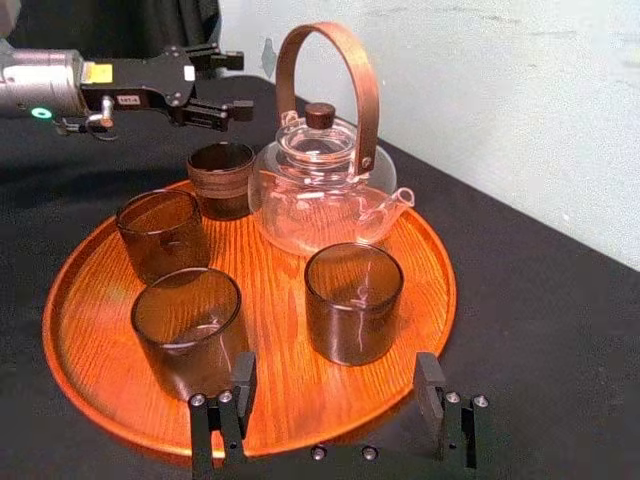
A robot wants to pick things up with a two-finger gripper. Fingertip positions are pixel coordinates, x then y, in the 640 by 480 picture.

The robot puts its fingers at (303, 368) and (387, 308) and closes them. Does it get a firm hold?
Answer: No

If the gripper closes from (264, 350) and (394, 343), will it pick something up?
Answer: No

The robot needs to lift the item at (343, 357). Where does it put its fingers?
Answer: [[291, 298], [414, 308]]

